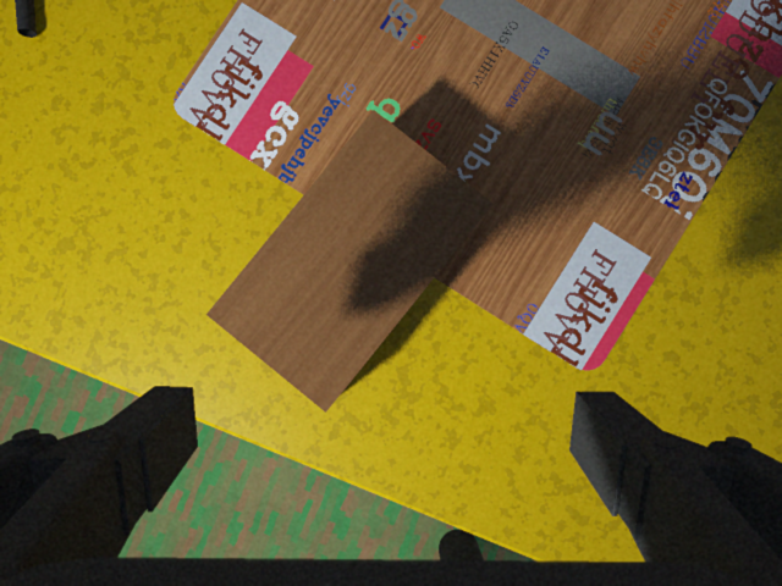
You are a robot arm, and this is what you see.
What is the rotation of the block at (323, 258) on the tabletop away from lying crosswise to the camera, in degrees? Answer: 51
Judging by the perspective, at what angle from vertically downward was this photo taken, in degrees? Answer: 3
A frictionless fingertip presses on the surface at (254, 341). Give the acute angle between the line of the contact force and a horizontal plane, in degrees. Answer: 90
